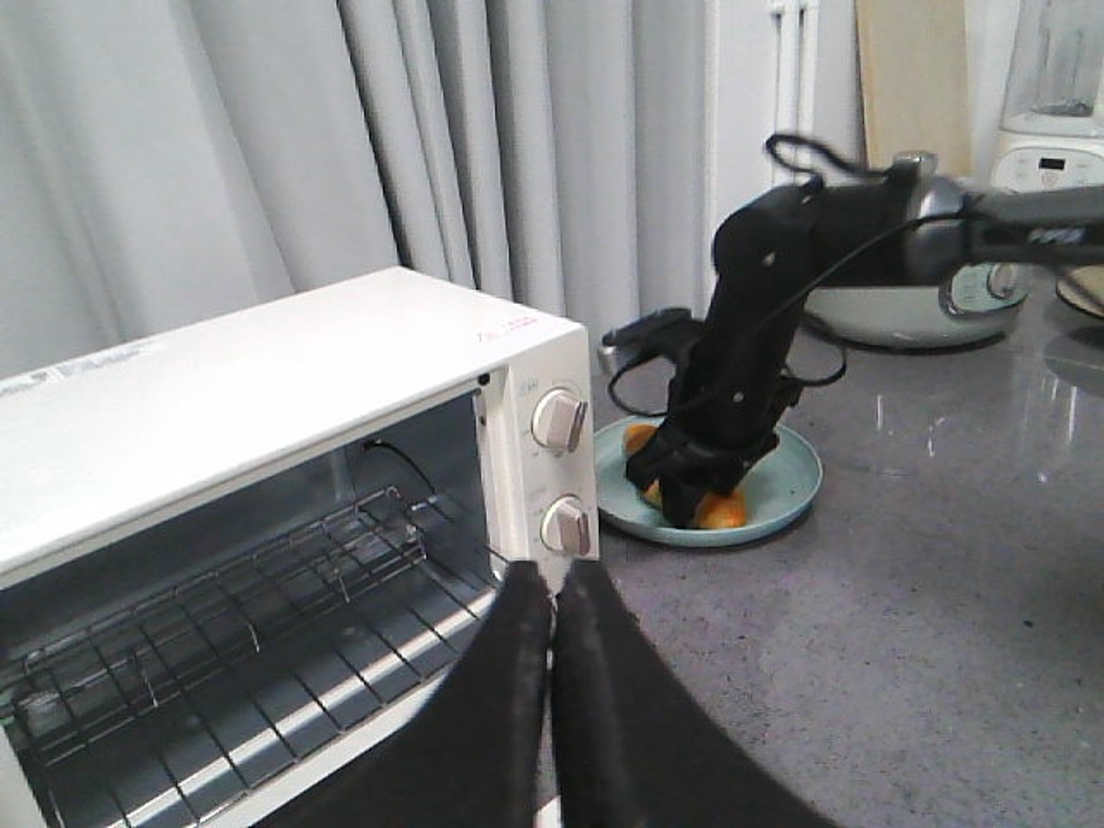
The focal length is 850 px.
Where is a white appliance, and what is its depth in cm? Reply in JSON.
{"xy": [259, 501], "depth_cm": 57.2}
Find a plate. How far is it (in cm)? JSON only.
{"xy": [780, 483], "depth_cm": 68.8}
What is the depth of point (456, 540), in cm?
58.7
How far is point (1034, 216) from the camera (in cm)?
39.9
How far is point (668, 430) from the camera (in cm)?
58.1
